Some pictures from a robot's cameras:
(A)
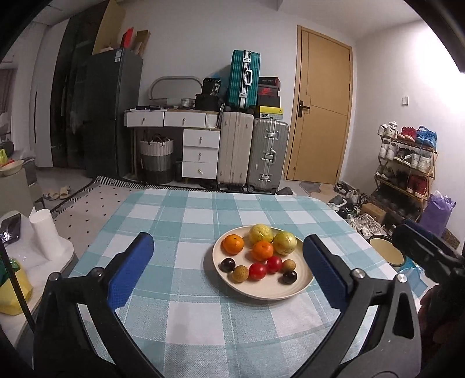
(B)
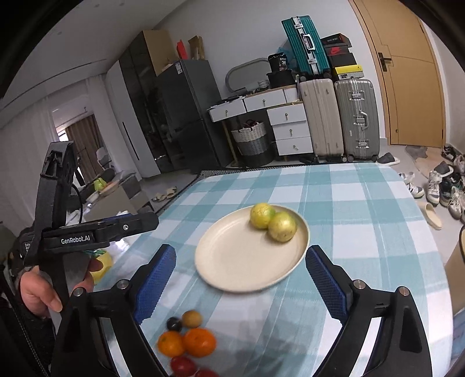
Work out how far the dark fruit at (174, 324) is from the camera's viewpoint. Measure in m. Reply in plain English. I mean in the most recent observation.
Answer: 0.21 metres from the camera.
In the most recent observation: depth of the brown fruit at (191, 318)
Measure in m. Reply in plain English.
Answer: About 0.21 metres from the camera.
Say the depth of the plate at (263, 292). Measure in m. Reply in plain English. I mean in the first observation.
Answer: 0.30 metres or so.
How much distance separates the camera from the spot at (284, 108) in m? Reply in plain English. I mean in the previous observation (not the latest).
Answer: 2.30 metres.
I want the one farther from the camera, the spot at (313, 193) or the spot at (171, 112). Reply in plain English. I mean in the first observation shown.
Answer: The spot at (313, 193), it's more distant.
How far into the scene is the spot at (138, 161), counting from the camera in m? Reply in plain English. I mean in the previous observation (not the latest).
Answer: About 2.11 metres.
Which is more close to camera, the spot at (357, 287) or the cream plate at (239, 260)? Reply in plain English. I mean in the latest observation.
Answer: The spot at (357, 287) is the nearer one.
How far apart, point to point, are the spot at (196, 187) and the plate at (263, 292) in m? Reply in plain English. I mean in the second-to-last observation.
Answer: Around 1.86 metres.
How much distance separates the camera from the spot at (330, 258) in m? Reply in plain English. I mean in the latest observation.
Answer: About 0.25 metres from the camera.
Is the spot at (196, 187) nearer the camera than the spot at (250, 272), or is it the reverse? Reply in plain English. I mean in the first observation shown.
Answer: The spot at (250, 272) is the nearer one.
